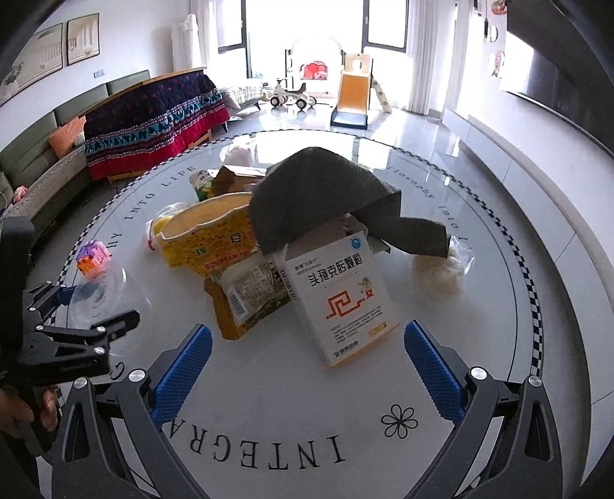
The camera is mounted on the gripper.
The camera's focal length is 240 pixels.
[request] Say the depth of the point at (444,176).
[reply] 41.9 centimeters
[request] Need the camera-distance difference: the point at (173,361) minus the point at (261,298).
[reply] -10.6 centimeters
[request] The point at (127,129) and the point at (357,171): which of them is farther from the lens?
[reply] the point at (127,129)
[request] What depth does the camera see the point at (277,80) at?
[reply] 232.1 centimeters
